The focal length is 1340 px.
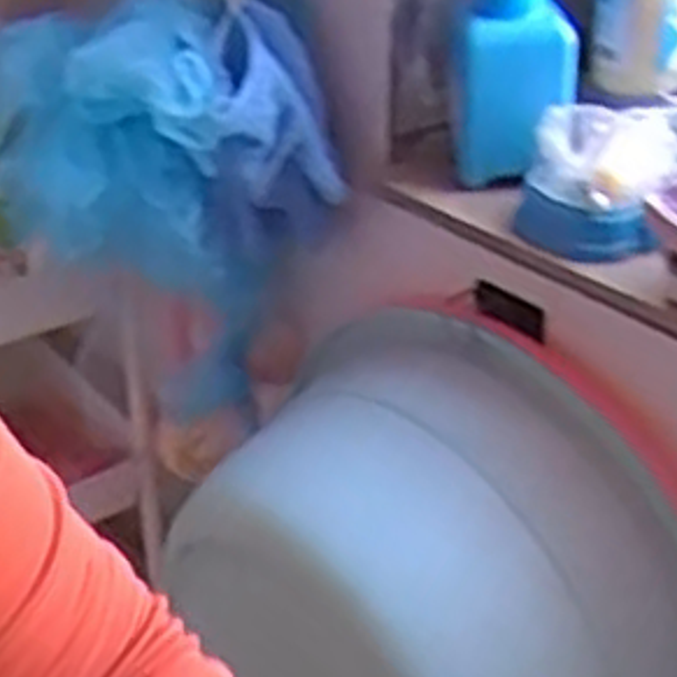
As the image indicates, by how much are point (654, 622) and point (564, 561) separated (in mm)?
58

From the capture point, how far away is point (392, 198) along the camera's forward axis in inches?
33.84

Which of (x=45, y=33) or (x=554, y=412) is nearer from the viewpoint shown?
(x=554, y=412)

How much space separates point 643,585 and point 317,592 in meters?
0.19

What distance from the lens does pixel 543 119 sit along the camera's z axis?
76.7 centimetres

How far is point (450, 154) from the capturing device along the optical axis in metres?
0.83

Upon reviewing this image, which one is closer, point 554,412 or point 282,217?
point 554,412

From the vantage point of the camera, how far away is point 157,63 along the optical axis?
816 mm

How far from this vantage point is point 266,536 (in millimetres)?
794

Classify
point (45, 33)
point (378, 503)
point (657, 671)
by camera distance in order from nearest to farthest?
point (657, 671) < point (378, 503) < point (45, 33)

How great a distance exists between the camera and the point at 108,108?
849 mm

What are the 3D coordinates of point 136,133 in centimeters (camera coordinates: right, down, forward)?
(-12.5, -12.7, 85.4)

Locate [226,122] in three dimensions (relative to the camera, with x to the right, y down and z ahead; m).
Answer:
(-0.068, -0.133, 0.840)

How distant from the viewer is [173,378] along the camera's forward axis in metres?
1.06

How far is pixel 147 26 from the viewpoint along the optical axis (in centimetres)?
80.8

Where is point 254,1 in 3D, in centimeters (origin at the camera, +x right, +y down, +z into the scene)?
(-5.1, -20.7, 84.1)

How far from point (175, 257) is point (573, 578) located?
13.46 inches

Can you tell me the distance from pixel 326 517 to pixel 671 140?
0.30 m

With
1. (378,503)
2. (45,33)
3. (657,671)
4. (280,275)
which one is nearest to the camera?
(657,671)

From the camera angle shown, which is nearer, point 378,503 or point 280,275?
point 378,503

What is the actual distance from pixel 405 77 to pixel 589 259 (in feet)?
0.61

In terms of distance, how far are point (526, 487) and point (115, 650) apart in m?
0.45

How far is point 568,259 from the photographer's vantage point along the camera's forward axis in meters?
0.76
